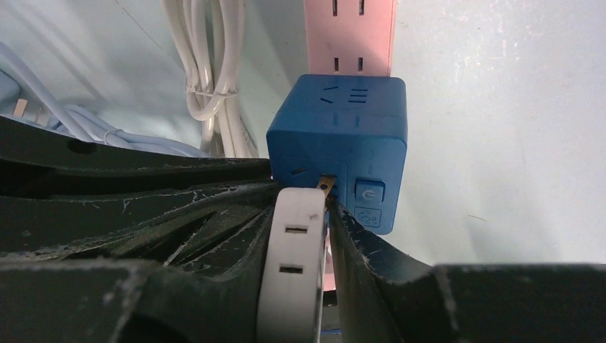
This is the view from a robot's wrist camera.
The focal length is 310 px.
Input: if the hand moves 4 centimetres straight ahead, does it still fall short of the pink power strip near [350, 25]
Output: Yes
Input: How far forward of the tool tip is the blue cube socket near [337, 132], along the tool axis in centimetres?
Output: The blue cube socket near [337, 132]: 1.0 centimetres.
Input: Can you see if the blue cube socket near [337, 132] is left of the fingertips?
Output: No
